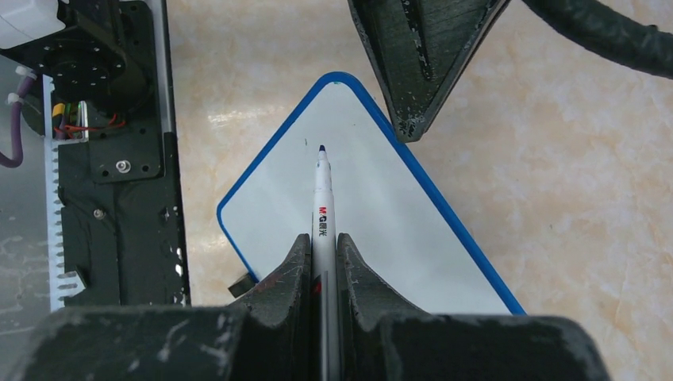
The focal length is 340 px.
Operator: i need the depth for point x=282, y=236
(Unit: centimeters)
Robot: 28.8 centimeters.
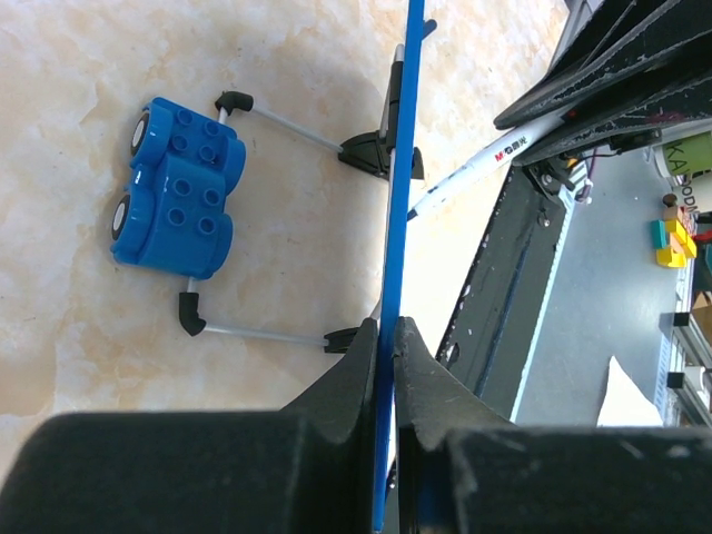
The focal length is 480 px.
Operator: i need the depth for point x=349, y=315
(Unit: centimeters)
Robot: 36.3 centimeters.
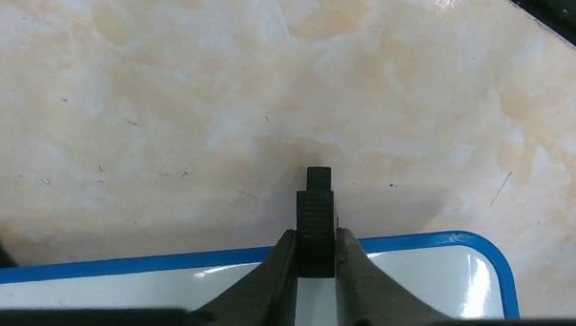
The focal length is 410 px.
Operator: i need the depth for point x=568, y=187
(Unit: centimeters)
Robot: 17.3 centimeters.
